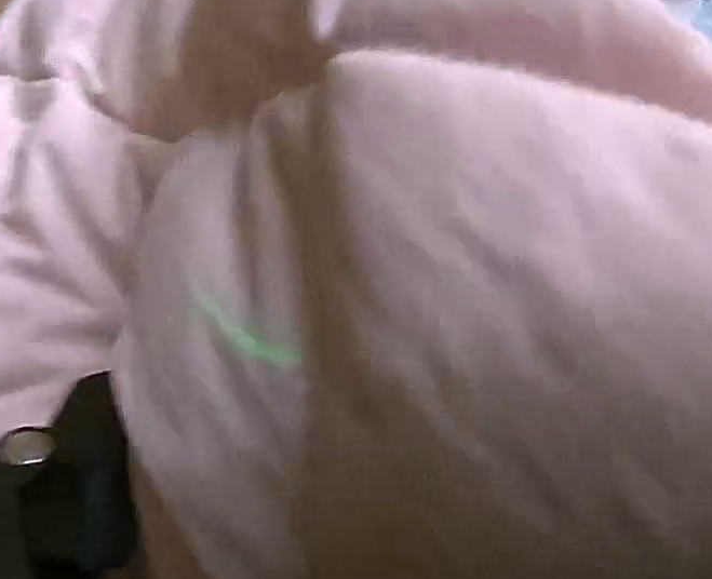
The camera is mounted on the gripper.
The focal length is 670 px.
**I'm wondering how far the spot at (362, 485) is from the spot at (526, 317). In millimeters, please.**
24 mm

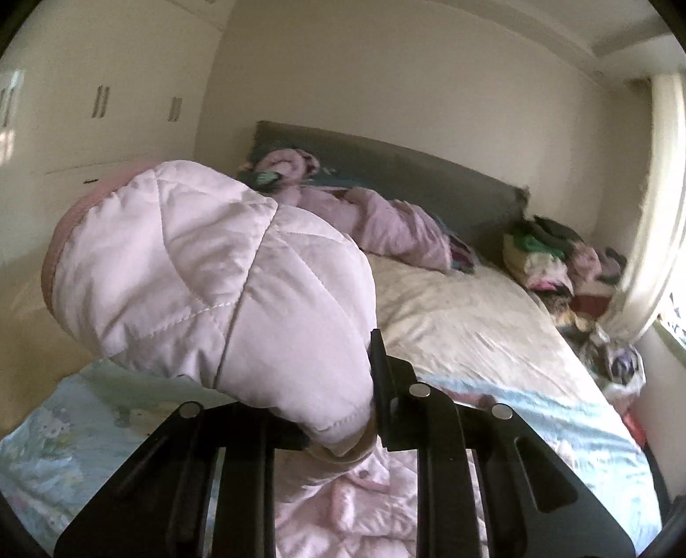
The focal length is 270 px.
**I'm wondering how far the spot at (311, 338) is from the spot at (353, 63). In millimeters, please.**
2366 mm

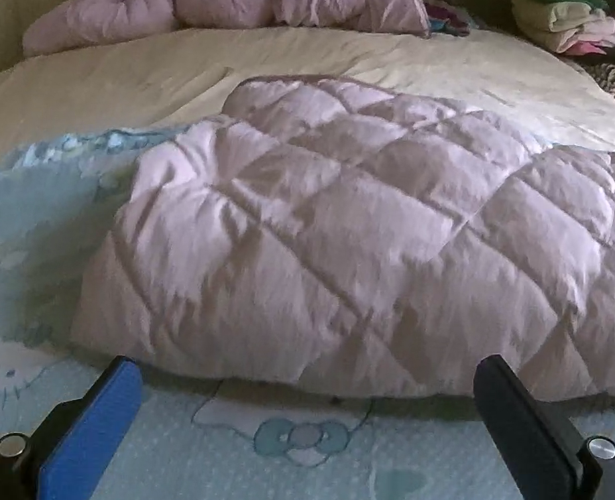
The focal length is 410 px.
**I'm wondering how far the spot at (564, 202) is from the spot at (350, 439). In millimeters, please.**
192 mm

